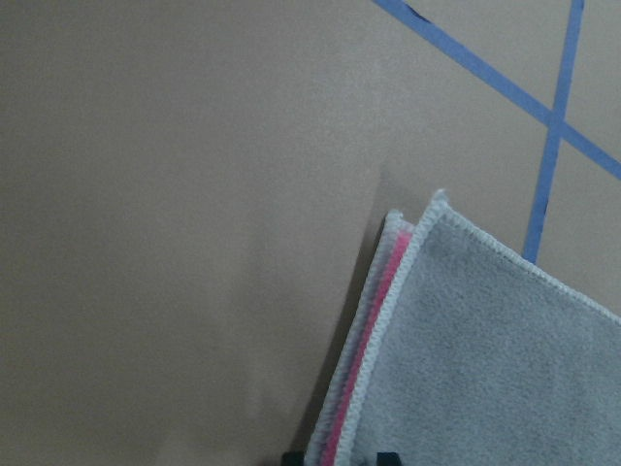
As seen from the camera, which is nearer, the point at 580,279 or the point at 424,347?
the point at 424,347

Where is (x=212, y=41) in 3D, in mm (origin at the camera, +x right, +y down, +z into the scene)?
(-36, -71, 165)

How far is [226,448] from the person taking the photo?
152 millimetres

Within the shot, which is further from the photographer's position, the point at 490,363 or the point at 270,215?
the point at 490,363

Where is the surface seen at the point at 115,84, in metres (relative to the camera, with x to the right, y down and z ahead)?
(-0.065, -0.050, 0.149)

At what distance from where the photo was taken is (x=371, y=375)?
0.172 metres

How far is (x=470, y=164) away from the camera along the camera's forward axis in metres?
0.209

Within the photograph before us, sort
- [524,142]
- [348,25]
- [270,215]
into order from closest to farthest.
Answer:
[270,215] < [348,25] < [524,142]

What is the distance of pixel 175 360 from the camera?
5.83 inches

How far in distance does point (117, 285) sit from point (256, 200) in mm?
55

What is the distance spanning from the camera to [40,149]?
0.453 feet

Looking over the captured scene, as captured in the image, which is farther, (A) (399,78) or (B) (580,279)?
(B) (580,279)

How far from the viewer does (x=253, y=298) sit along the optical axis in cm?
16.1

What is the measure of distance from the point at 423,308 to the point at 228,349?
82 millimetres

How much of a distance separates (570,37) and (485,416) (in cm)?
21.1

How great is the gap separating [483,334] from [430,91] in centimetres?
11.1

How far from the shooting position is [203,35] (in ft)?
0.537

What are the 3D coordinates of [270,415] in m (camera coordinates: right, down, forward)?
(-0.014, 0.064, 0.159)

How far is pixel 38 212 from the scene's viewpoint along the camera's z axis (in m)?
0.136

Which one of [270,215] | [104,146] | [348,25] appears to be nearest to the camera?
[104,146]

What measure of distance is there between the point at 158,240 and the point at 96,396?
0.051m

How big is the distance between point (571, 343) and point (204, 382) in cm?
17.6

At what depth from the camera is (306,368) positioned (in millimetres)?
166
